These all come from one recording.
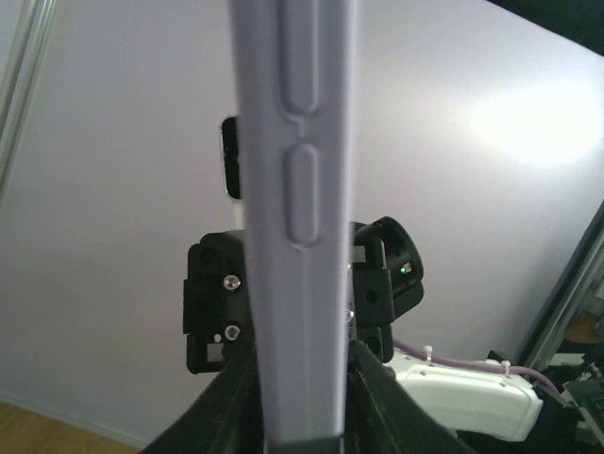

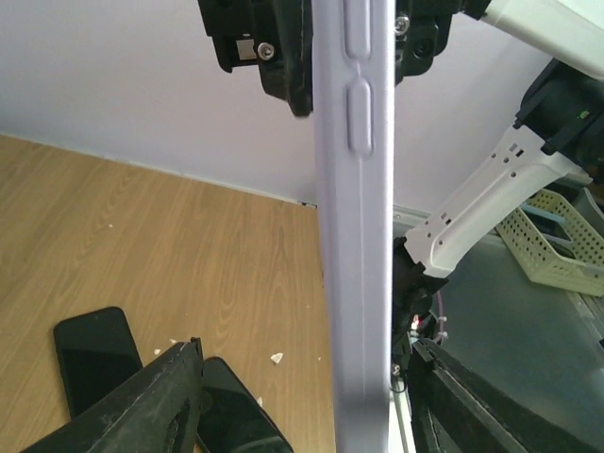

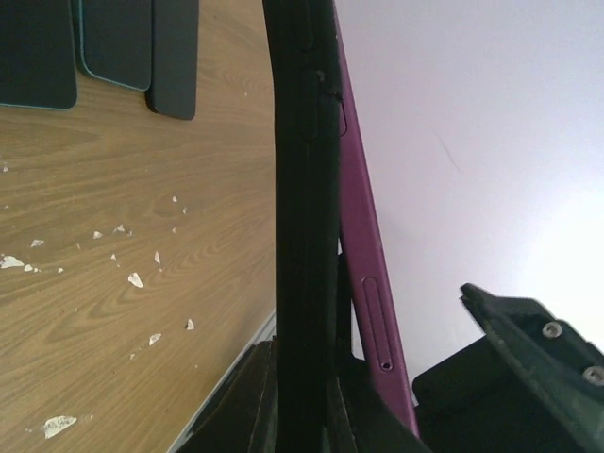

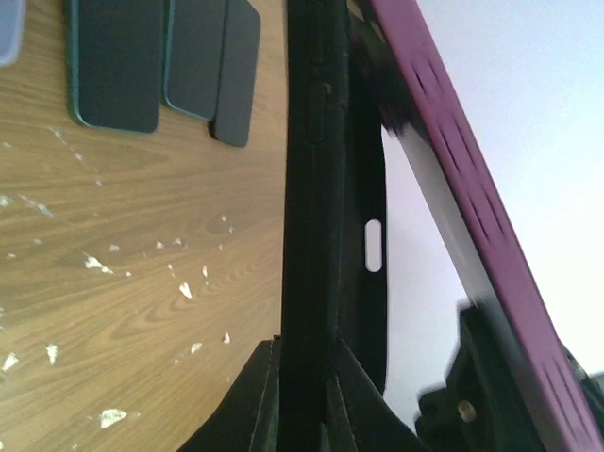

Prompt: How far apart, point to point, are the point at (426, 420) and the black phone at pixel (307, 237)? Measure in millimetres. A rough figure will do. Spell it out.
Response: one hundred fifty millimetres

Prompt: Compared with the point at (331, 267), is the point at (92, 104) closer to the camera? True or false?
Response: false

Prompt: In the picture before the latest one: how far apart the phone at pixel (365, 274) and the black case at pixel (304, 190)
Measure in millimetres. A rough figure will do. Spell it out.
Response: forty millimetres

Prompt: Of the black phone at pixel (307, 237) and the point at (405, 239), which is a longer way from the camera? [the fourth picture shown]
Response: the point at (405, 239)

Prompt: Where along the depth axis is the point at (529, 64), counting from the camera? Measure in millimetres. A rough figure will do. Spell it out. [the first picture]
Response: six hundred four millimetres

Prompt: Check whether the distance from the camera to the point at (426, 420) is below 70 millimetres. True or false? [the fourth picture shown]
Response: false

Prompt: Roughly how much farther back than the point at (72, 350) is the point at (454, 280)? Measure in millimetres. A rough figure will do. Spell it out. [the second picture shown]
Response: two hundred ninety-six millimetres

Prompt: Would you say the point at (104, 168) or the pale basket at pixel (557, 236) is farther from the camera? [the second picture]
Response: the pale basket at pixel (557, 236)

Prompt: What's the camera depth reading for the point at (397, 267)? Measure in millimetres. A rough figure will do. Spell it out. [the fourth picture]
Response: seven hundred sixty-five millimetres

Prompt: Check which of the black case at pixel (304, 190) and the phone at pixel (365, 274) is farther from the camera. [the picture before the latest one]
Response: the phone

